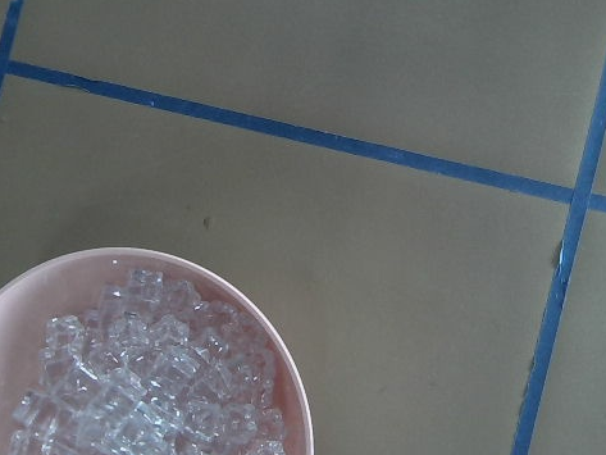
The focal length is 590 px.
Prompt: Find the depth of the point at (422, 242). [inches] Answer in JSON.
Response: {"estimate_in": 15.2}

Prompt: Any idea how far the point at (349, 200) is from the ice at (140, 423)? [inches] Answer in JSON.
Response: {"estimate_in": 7.4}

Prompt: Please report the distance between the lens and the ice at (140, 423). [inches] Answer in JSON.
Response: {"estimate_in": 14.0}

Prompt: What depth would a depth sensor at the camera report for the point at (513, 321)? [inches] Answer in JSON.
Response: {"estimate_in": 15.0}

